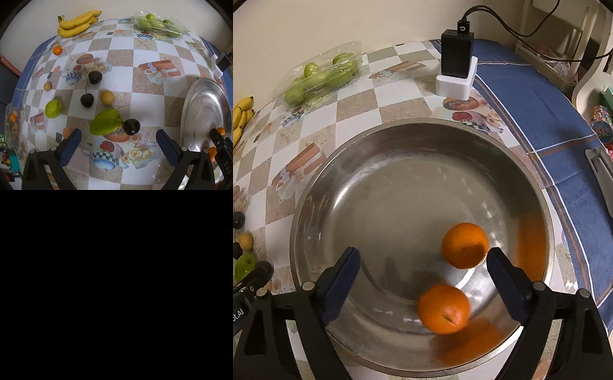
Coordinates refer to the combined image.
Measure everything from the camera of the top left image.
> How far would I have to move to get from the green apple at (x=53, y=109) to the small orange at (x=57, y=50) in a straight line?
distance from the green apple at (x=53, y=109) to the small orange at (x=57, y=50) is roughly 8.9 inches
> What's the z-distance of the green apple at (x=53, y=109) from the camera?
Seen from the camera, the green apple at (x=53, y=109) lies at a depth of 5.9 inches.
> What is the depth value of the dark plum at (x=132, y=126)?
As far as I can tell, the dark plum at (x=132, y=126) is 5.3 inches from the camera.
> The small orange at (x=57, y=50) vs the green mango at (x=105, y=122), which is nearer the lens?
Between the small orange at (x=57, y=50) and the green mango at (x=105, y=122), the one closer to the camera is the green mango.
